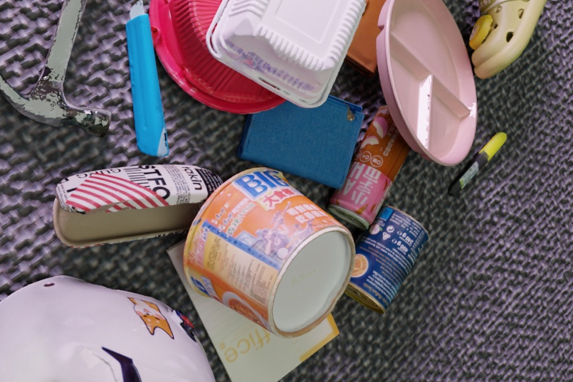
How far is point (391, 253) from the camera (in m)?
0.752
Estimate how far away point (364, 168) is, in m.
0.763
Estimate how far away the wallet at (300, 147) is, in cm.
75.0
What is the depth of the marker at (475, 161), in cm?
90.9
